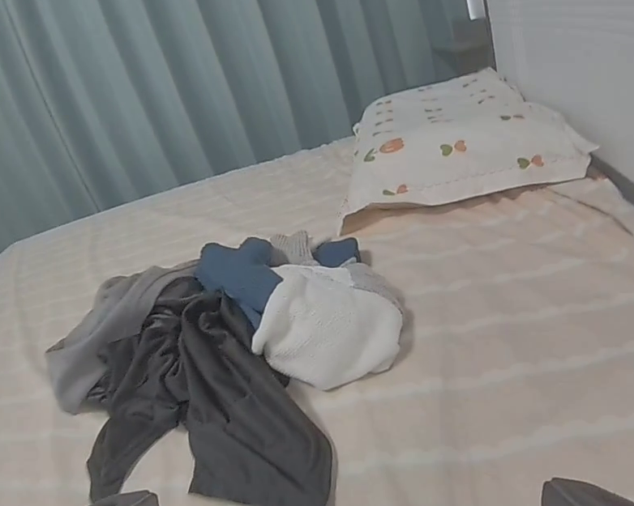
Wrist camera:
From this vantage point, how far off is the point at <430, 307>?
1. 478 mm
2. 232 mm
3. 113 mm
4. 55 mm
1
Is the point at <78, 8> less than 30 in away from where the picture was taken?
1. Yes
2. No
2
